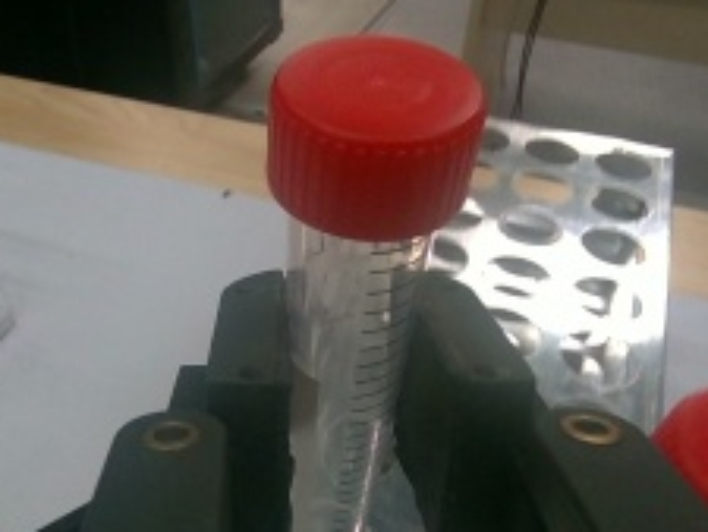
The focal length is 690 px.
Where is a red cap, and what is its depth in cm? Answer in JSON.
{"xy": [379, 108], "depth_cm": 5.8}
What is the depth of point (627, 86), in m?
1.94
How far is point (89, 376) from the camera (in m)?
0.26
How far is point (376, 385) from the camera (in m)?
0.08
